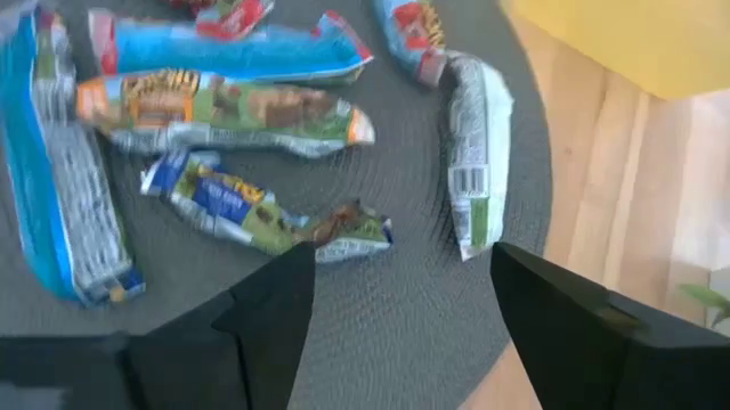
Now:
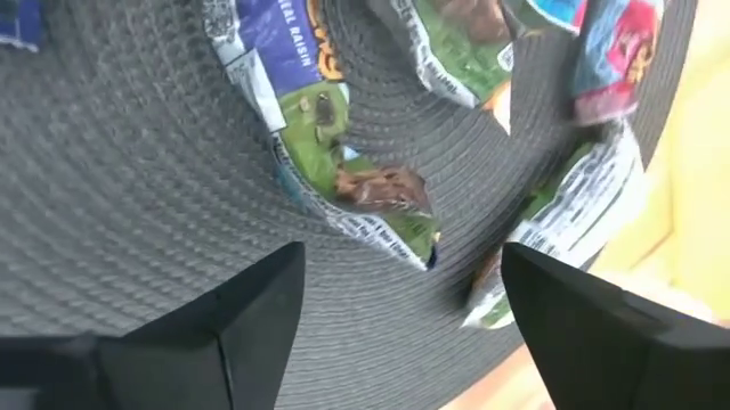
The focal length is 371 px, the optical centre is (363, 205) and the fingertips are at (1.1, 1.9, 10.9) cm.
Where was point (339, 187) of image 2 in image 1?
[304, 241]
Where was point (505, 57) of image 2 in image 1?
[342, 107]
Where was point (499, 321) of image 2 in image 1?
[483, 238]
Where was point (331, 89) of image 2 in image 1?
[259, 206]
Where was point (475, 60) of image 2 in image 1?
[328, 123]
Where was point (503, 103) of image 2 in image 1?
[359, 129]
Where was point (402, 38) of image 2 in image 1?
[283, 146]
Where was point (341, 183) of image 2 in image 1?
[302, 241]
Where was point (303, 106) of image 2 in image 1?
[253, 221]
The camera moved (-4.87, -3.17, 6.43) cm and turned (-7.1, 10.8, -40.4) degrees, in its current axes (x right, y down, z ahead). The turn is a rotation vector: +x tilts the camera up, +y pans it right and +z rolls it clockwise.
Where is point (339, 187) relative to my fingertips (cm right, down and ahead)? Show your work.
In image 1: (304, 241)
Lens distortion: small
With the camera's turn undone = (304, 241) rotated by (7.1, -10.8, 40.4) degrees = (241, 125)
Parallax in x = 241 - 339 = -98 px
Pixels from centre = 241 - 363 = -122 px
Depth = (focal length * move right - pixels from centre * move ahead) / parallax = (371 * (-4.87) - (-122) * 6.43) / (-98) = (-1806.77 - (-784.46)) / (-98) = -1022.31 / (-98) = 10.4 cm
Right of the camera = (x - centre x) * depth / focal length = (339 - 363) * 10.4 / 371 = -0.7 cm
Down from the camera = (y - centre y) * depth / focal length = (187 - 205) * 10.4 / 371 = -0.5 cm
Offset = (right, down, depth) - fingertips = (-0.7, -0.5, 10.4) - (1.1, 1.9, 10.9) = (-1.8, -2.4, -0.5) cm
Is that point where the fingertips would close? no
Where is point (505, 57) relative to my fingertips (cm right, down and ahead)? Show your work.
In image 1: (342, 107)
Lens distortion: small
With the camera's turn undone = (342, 107) rotated by (7.1, -10.8, 40.4) degrees = (363, 44)
Parallax in x = 363 - 505 = -142 px
Pixels from centre = 363 - 363 = 0 px
Depth = (focal length * move right - pixels from centre * move ahead) / parallax = (371 * (-4.87) - 0 * 6.43) / (-142) = (-1806.77 - 0) / (-142) = -1806.77 / (-142) = 12.7 cm
Right of the camera = (x - centre x) * depth / focal length = (505 - 363) * 12.7 / 371 = 4.9 cm
Down from the camera = (y - centre y) * depth / focal length = (57 - 205) * 12.7 / 371 = -5.1 cm
Offset = (right, down, depth) - fingertips = (4.9, -5.1, 12.7) - (1.1, 1.9, 10.9) = (3.8, -7.0, 1.8) cm
Is that point where the fingertips would close? no
